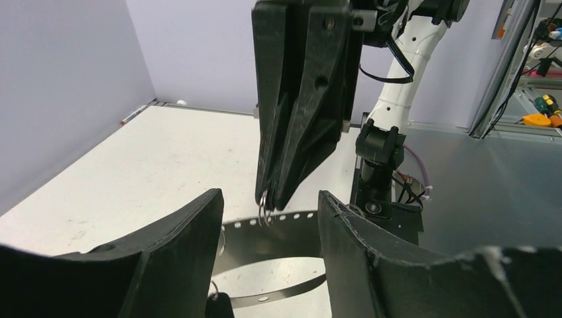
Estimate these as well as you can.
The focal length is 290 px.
Which one's nearer, the spot at pixel (x=130, y=23) or the spot at pixel (x=484, y=132)?
the spot at pixel (x=484, y=132)
What is the Euclidean distance between the spot at pixel (x=46, y=39) and the spot at pixel (x=59, y=180)?
33.1 centimeters
Is the spot at pixel (x=59, y=180) nearer to the point the photo was taken from than the spot at pixel (x=531, y=20)?
no
Distance between the spot at pixel (x=434, y=65) and the spot at pixel (x=20, y=66) please
96.2 centimeters
So how far away from us is the spot at pixel (x=434, y=65) in this picture?
71.8 centimeters
Guess how far the spot at pixel (x=20, y=66) is from the lens.
62.0 centimeters
Between the spot at pixel (x=484, y=132) and the spot at pixel (x=130, y=23), how far is it?
106.6 centimeters
In this picture, how far from the camera is the spot at pixel (x=46, y=39)?
65.8 centimeters
